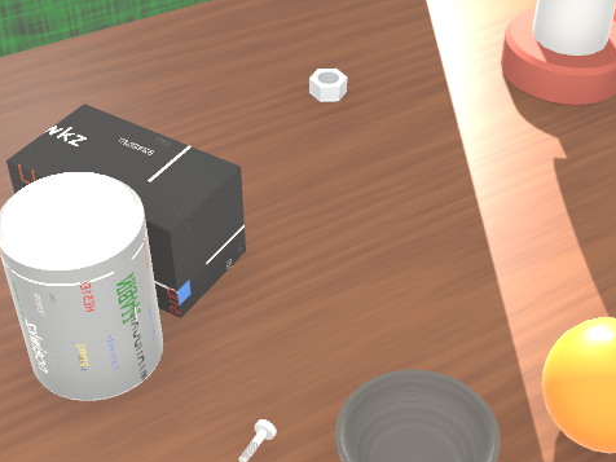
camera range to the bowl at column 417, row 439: 21.8 in
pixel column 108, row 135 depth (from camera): 25.3 in
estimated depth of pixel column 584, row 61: 30.5 in
